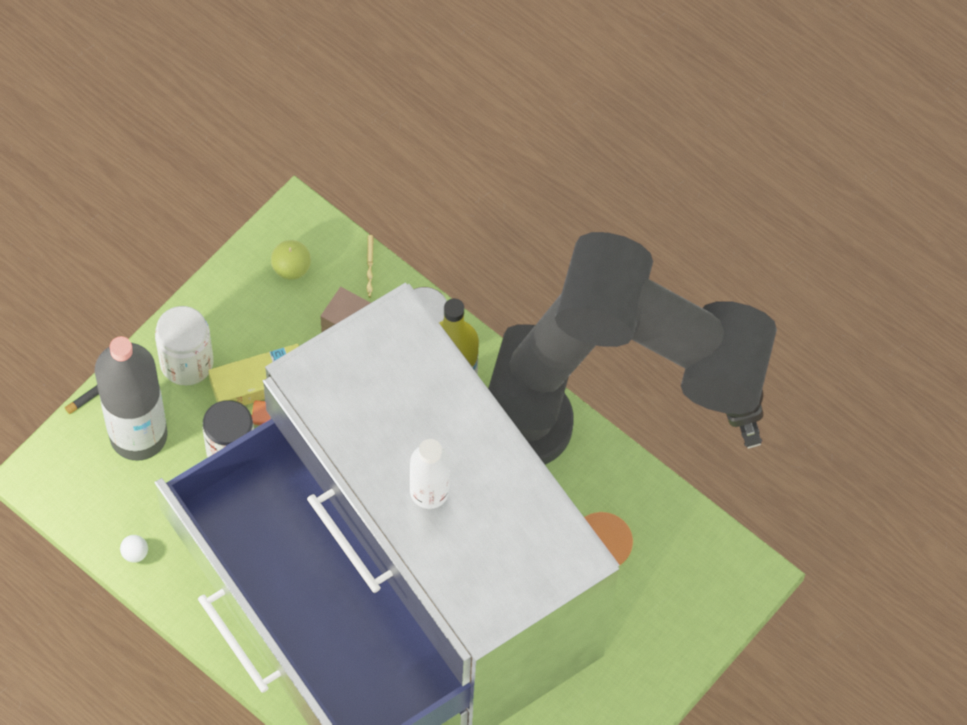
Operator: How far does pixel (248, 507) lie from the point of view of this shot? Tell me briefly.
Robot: The distance from the camera to pixel (248, 507) is 4.42 meters.
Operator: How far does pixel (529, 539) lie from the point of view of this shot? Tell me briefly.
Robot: The distance from the camera to pixel (529, 539) is 4.16 meters.
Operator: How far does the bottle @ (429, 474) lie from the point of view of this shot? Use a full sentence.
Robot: The distance from the camera to the bottle @ (429, 474) is 4.08 meters.
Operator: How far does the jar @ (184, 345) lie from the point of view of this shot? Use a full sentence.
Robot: The distance from the camera to the jar @ (184, 345) is 4.53 meters.
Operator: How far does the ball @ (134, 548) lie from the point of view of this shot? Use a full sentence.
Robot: The distance from the camera to the ball @ (134, 548) is 4.48 meters.
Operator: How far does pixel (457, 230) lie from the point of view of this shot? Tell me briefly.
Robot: The distance from the camera to pixel (457, 230) is 5.74 meters.
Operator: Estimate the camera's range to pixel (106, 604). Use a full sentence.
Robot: The distance from the camera to pixel (106, 604) comes out to 5.42 meters.
